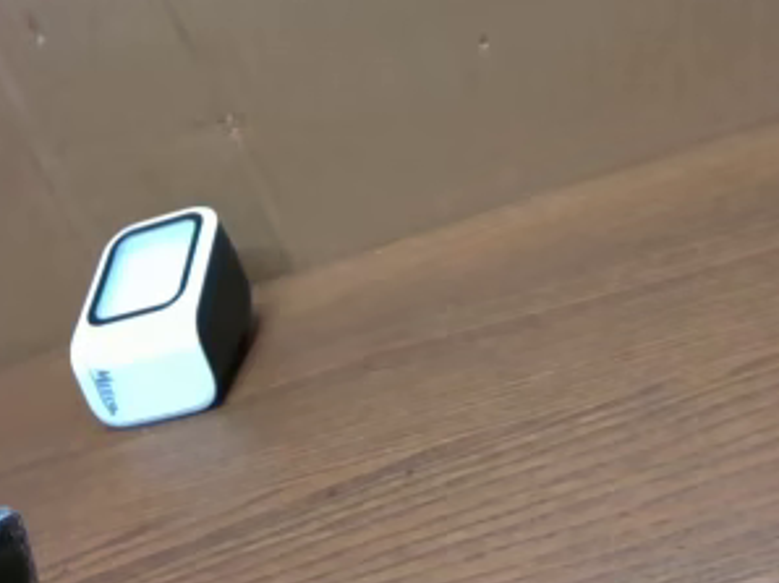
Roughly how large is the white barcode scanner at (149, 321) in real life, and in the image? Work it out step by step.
Actual size ≈ 11.7 cm
Endpoints: (71, 344), (250, 293)
Size in pixels = √((250 − 71)² + (344 − 293)²) = 186 px
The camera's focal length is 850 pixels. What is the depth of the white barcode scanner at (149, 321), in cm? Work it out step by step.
Distance from the camera = focal length × actual size / size in pixels = 850 × 11.7 / 186 = 53.5 cm
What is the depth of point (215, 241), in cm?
54.9
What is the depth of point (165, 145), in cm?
62.8
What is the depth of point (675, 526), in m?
0.320
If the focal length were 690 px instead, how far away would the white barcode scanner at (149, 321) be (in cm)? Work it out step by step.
Distance from the camera = focal length × actual size / size in pixels = 690 × 11.7 / 186 = 43.4 cm
